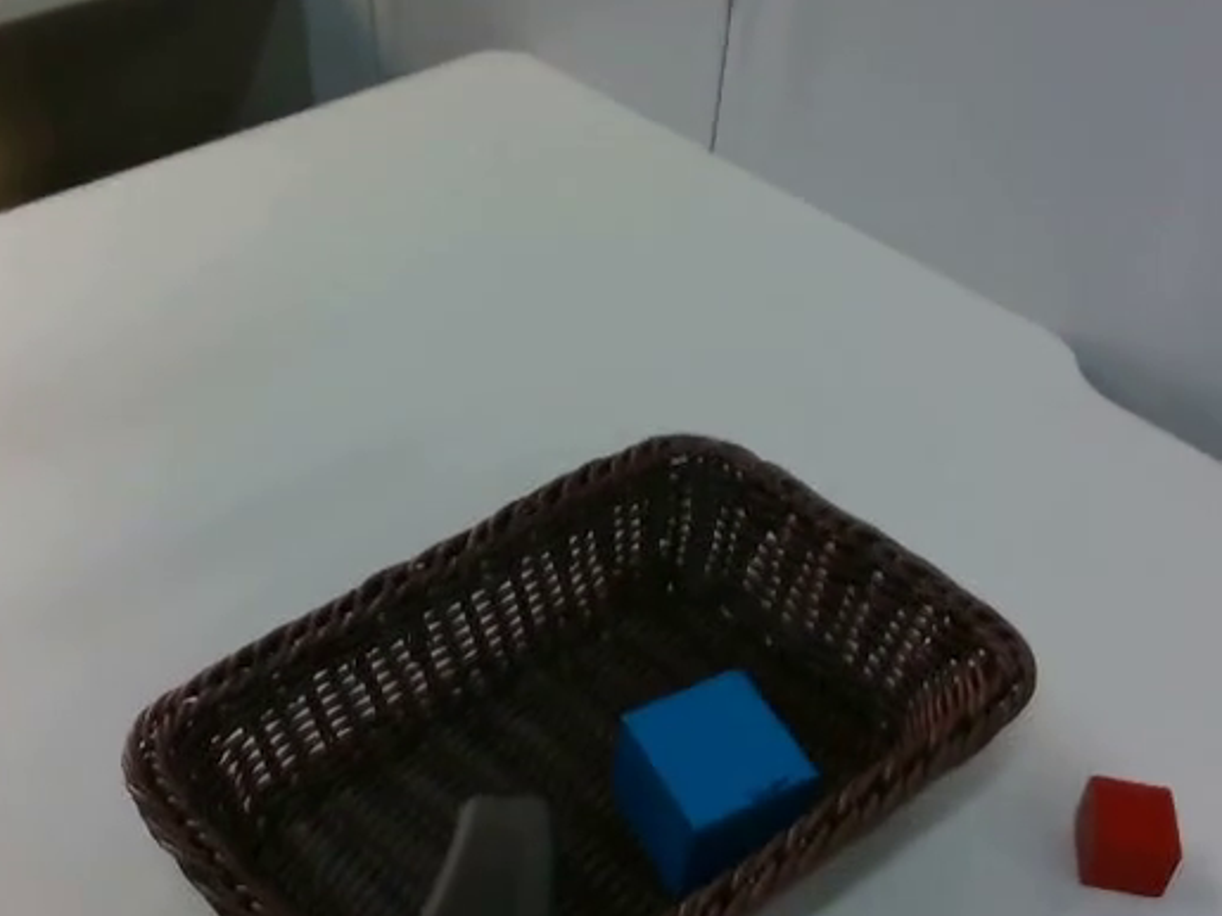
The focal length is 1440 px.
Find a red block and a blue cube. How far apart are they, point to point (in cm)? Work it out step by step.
Red block: at (1123, 824), depth ≈ 51.9 cm
Blue cube: at (713, 772), depth ≈ 48.9 cm
Gap in the image plane ≈ 15.2 cm
Depth gap = 51.9 − 48.9 = 3.0 cm
Distance = √(gap in the image plane² + depth gap²) = √(15.2² + 3.0²) = 15.5 cm
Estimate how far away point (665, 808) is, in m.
0.491
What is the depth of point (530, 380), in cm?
76.0
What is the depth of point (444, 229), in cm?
87.5
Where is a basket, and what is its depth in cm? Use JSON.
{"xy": [302, 777], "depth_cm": 54.6}
